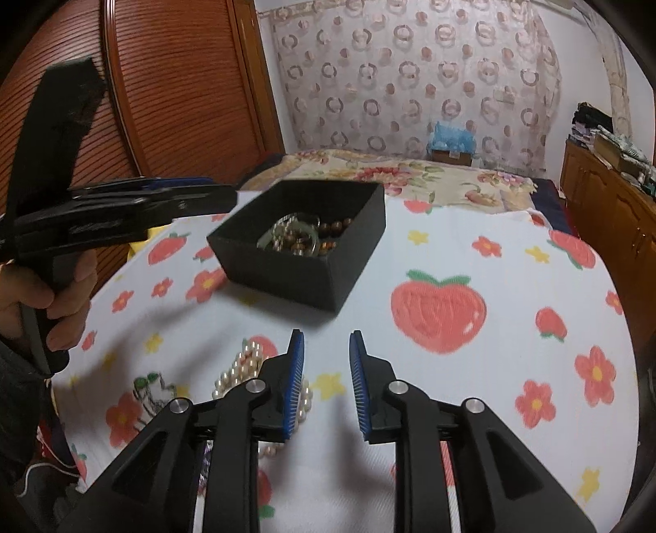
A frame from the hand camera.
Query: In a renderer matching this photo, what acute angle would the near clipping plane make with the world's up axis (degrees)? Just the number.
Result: 40
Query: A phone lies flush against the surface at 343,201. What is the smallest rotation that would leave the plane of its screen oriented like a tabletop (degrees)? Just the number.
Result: 80
